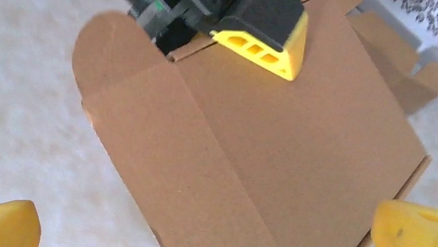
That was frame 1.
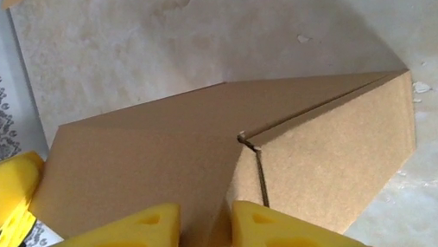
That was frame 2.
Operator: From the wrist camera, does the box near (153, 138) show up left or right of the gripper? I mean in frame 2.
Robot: left
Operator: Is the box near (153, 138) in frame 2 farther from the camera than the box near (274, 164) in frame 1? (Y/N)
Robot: N
